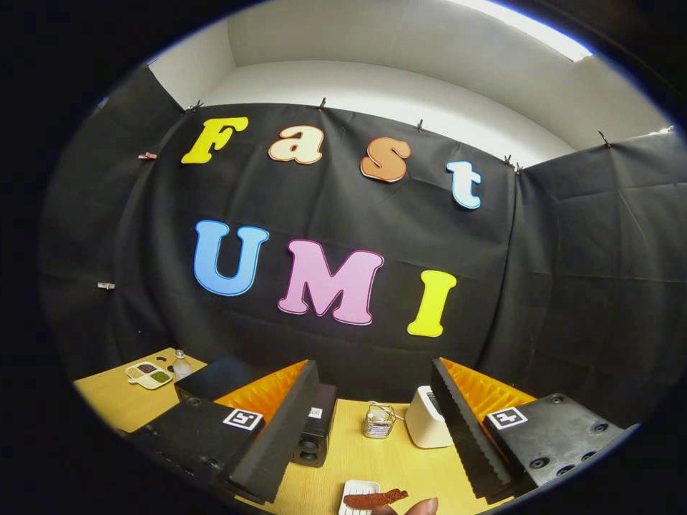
[request] Report the depth value at pixel 517,291.
a: 38 cm
b: 18 cm
c: 80 cm
[reply] c: 80 cm
[request] How far away does pixel 212,189 sit from the point where this was shot?
a: 83 cm
b: 168 cm
c: 340 cm
[reply] a: 83 cm
[request] What is the depth value of pixel 251,237?
a: 139 cm
b: 83 cm
[reply] b: 83 cm
